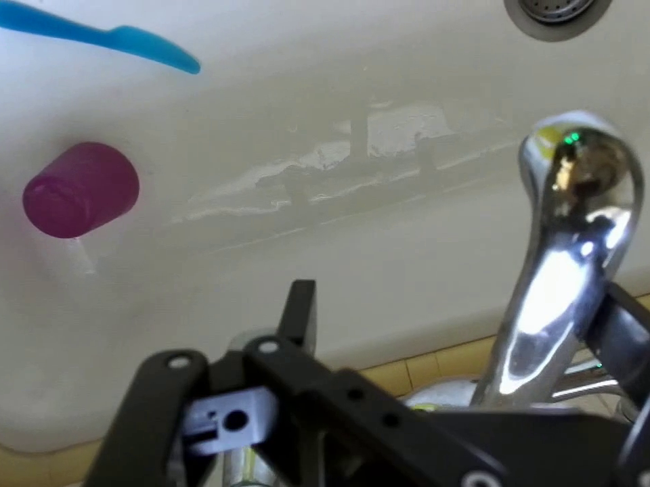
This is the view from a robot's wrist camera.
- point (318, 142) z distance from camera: 0.492 m
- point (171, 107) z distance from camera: 0.475 m
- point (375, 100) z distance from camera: 0.479 m
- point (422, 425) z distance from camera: 0.081 m
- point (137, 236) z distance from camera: 0.521 m
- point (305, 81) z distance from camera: 0.471 m
